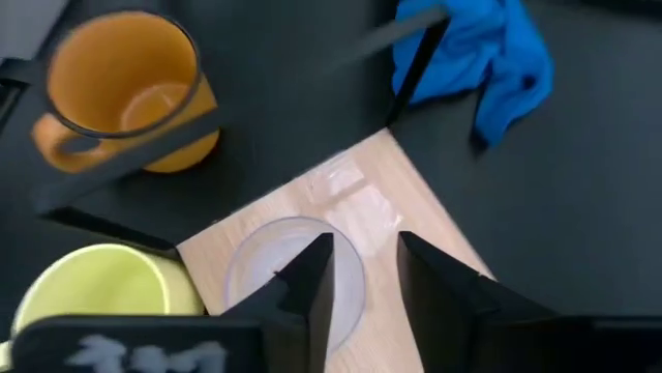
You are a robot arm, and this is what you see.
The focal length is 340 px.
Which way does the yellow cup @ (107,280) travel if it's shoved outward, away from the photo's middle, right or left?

left

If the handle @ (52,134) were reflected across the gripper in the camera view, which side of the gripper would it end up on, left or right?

right

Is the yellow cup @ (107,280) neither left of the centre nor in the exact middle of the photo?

no

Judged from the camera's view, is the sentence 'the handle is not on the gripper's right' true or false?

true

